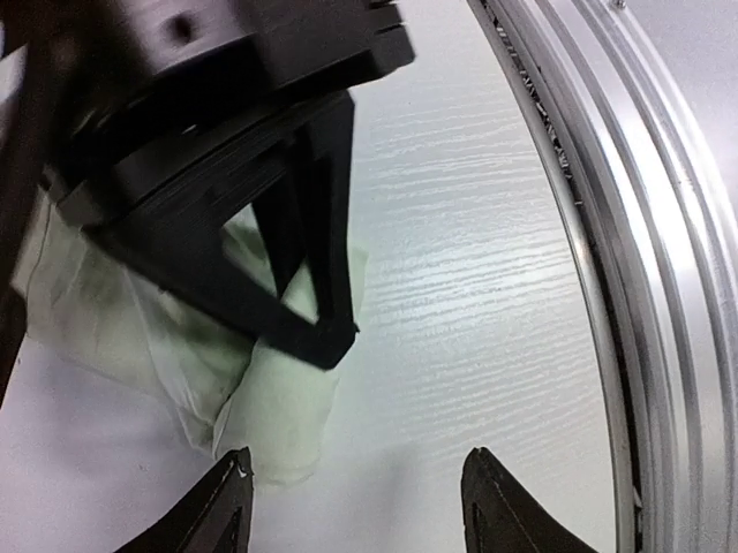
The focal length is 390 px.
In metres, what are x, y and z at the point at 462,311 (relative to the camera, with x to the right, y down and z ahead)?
(0.040, 0.016, 0.145)

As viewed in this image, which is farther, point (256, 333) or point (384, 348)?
point (384, 348)

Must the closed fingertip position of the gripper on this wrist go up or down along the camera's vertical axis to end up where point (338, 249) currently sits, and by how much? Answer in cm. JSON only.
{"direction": "up", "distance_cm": 5.8}

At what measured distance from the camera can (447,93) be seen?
0.545 feet

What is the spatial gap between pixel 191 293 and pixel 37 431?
0.140 metres

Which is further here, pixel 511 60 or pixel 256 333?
pixel 511 60

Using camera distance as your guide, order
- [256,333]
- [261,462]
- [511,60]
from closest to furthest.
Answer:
[256,333] < [261,462] < [511,60]

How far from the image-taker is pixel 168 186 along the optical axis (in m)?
0.061

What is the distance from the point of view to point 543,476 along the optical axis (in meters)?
0.132

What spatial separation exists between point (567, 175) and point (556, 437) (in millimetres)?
115

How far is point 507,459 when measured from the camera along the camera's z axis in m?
0.134

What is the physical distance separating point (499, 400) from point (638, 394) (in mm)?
71

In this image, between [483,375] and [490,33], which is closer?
[483,375]

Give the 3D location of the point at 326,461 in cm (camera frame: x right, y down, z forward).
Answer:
(-1.1, 7.0, 13.2)

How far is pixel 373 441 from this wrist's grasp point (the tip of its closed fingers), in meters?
0.042

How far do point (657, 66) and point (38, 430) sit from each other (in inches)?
14.80

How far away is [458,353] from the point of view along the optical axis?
14.2 centimetres

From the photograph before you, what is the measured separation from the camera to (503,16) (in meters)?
0.178

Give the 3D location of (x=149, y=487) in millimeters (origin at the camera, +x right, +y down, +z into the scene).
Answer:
(-83, 87, 125)

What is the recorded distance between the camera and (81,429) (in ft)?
0.420

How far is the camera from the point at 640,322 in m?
0.142

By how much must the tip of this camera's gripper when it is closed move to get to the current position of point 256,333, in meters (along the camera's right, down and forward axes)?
(-0.025, -0.037, 0.001)

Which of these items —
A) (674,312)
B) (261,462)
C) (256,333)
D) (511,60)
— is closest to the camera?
(256,333)

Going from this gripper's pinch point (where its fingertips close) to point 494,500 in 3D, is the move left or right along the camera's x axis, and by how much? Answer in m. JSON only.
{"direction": "right", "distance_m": 0.031}

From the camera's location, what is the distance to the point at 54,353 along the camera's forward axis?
5.28 inches

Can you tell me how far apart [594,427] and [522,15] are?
0.212m

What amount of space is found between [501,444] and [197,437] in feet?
0.376
